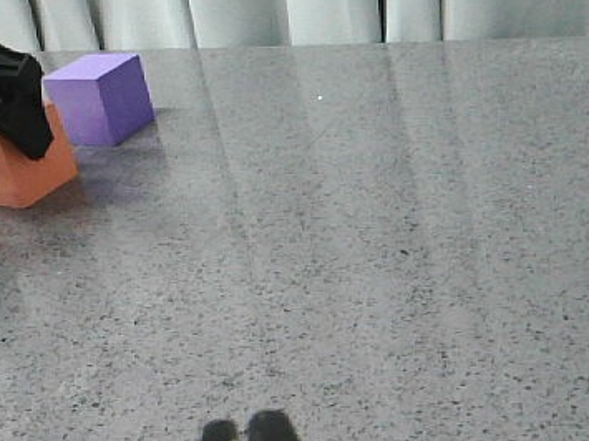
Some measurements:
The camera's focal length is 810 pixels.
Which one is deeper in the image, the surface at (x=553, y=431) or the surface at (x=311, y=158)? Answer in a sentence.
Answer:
In this photo, of the surface at (x=311, y=158) and the surface at (x=553, y=431), the more distant one is the surface at (x=311, y=158).
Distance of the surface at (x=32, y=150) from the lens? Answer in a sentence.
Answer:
The surface at (x=32, y=150) is at a depth of 0.57 m.
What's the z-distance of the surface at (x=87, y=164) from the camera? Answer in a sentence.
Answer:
Relative to the camera, the surface at (x=87, y=164) sits at a depth of 0.63 m.
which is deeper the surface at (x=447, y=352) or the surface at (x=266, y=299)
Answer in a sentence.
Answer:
Of the surface at (x=447, y=352) and the surface at (x=266, y=299), the more remote from the camera is the surface at (x=266, y=299).
